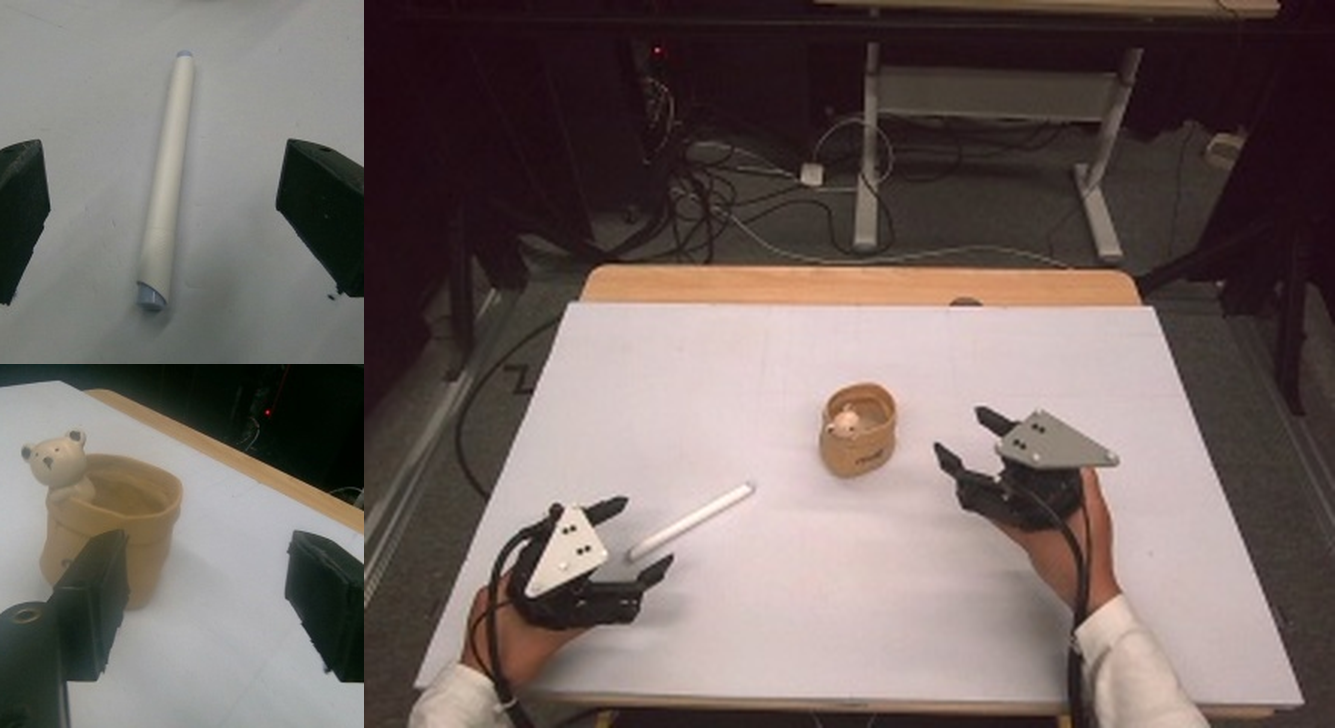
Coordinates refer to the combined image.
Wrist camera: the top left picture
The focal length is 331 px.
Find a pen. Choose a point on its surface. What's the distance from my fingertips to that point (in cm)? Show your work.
Where the fingertips would meet: pixel (161, 168), depth ≈ 10.8 cm
Pen: pixel (167, 182), depth ≈ 15.1 cm
Ahead = object depth - fingertip depth = 15.1 - 10.8 = 4.3 cm
Right of the fingertips ≈ 0.5 cm
Down from the fingertips ≈ 0.5 cm
Straight-line distance = √(ahead² + right² + down²) = √(4.3² + 0.5² + 0.5²) = 4.4 cm
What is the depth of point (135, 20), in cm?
25.5
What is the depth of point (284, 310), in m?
0.12
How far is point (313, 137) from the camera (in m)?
0.15
